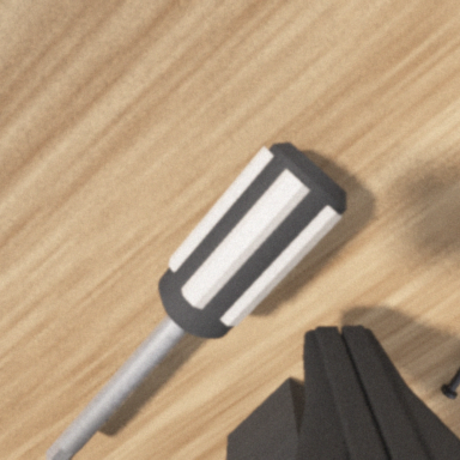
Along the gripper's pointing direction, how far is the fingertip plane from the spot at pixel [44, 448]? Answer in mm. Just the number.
18
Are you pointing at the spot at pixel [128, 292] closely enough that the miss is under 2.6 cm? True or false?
false
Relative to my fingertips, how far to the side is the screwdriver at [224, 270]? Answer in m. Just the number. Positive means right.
-0.030
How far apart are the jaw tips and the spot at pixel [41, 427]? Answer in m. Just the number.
0.116
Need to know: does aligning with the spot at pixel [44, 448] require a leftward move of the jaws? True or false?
true
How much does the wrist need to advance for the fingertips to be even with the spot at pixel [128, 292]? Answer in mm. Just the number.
21
